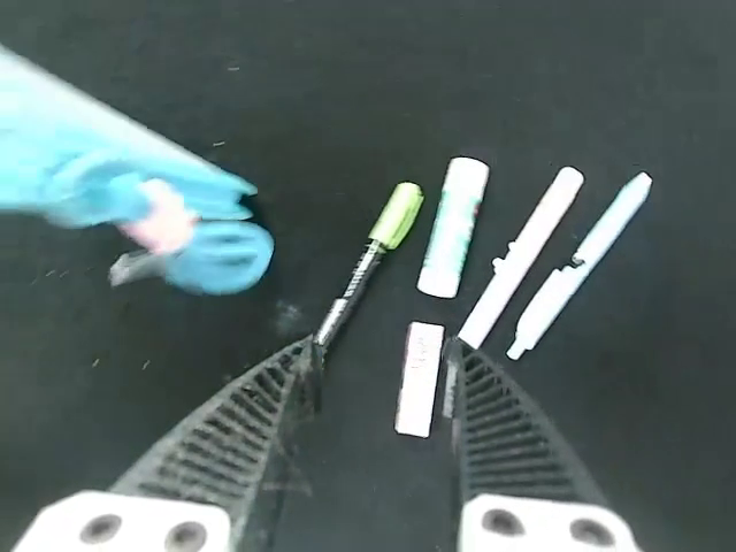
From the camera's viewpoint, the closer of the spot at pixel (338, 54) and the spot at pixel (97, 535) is the spot at pixel (97, 535).
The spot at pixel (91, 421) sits 273 millimetres from the camera.
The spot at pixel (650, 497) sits 251 millimetres from the camera.
